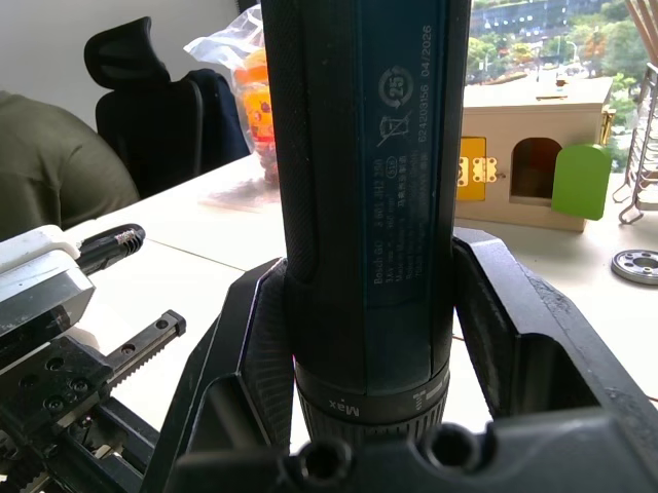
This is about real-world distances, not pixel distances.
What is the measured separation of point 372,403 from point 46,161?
0.840 meters

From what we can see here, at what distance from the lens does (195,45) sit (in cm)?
54.5

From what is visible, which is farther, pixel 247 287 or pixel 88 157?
pixel 88 157

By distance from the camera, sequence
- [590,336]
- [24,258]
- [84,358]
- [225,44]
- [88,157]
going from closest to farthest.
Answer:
[590,336] < [24,258] < [84,358] < [225,44] < [88,157]

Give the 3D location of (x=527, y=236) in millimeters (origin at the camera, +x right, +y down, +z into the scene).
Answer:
(178, -7, 360)

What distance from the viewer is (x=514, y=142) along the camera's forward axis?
1.139 ft

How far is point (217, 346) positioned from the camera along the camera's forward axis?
0.066 meters

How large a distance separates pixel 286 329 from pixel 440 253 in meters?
0.037

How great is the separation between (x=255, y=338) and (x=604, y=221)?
393mm

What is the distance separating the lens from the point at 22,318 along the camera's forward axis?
0.365ft

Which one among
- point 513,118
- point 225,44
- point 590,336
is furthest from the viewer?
point 225,44

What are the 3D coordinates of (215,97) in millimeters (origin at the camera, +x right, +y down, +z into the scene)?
(-265, -339, 910)

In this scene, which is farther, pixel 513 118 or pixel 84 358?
pixel 513 118

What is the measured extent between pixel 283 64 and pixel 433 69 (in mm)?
24

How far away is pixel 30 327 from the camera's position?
117 millimetres

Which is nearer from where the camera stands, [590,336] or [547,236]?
[590,336]

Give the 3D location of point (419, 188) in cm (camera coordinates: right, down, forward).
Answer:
(1.5, -1.0, 6.8)

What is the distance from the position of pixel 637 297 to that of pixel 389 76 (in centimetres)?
29.9

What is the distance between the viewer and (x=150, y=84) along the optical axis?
0.884 m

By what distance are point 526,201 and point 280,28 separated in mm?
357

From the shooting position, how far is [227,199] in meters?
0.603

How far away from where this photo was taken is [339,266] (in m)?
0.072

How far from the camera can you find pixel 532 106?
0.324m
